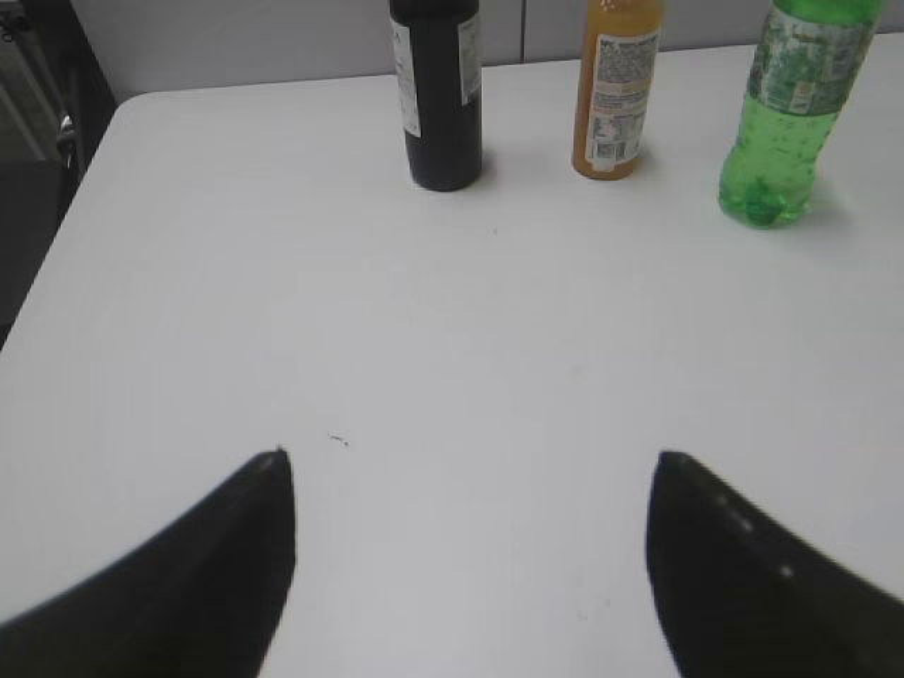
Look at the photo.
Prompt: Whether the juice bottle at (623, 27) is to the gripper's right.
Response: Yep

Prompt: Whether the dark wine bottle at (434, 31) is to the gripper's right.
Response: Nope

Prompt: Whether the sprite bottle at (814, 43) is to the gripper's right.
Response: Yep

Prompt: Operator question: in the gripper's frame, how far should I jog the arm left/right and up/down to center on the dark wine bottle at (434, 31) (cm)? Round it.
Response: 2 cm left / 9 cm up

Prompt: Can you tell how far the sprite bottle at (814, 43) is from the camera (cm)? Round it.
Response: 38 cm

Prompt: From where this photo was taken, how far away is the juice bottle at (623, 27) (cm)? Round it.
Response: 45 cm

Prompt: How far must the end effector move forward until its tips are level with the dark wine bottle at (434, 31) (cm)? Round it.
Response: 38 cm

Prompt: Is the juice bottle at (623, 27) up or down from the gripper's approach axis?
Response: Up

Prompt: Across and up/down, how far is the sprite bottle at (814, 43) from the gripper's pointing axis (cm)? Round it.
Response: 19 cm right / 8 cm up

